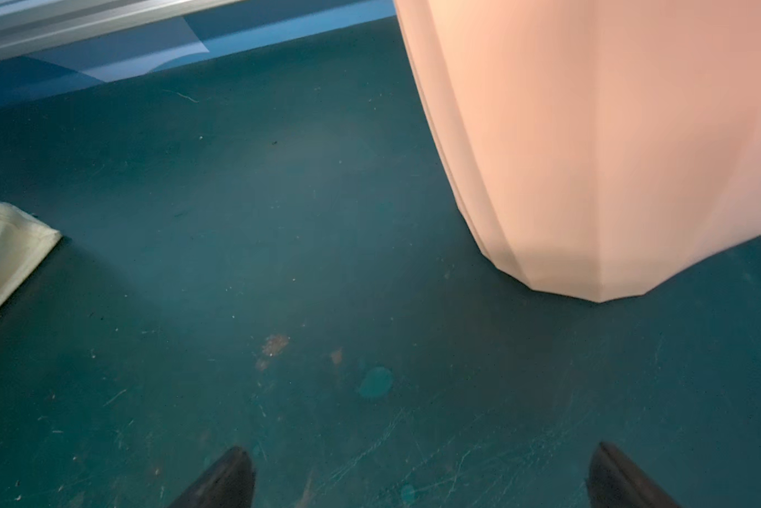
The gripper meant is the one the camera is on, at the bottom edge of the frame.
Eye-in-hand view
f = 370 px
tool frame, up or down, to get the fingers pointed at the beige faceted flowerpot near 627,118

up

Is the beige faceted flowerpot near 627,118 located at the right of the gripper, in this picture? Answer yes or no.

yes

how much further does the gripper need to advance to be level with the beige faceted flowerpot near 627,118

around 3.6 centimetres

